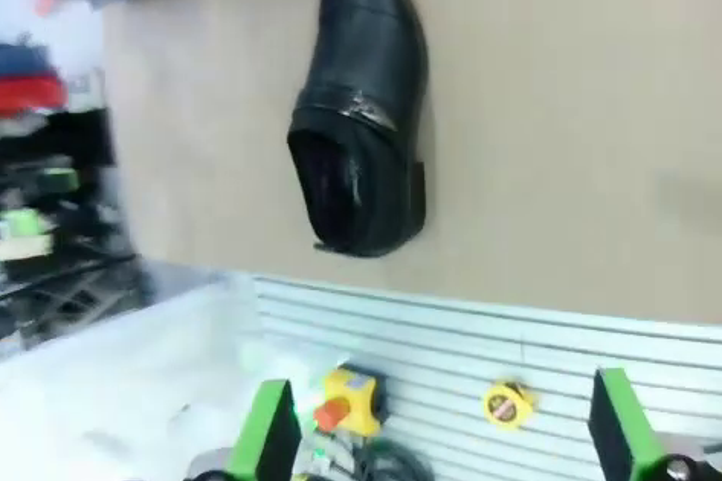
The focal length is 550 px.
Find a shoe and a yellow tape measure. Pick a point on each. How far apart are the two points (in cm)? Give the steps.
Shoe: pixel (351, 139), depth ~ 41.2 cm
Yellow tape measure: pixel (507, 403), depth ~ 64.1 cm
Difference across the image ~ 31.7 cm
Depth difference = 64.1 - 41.2 = 22.9 cm
Distance = sqrt(difference across the image**2 + depth difference**2) = sqrt(31.7**2 + 22.9**2) = 39.1 cm
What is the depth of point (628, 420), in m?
0.11
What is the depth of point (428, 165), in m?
0.48
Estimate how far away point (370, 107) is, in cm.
41.4
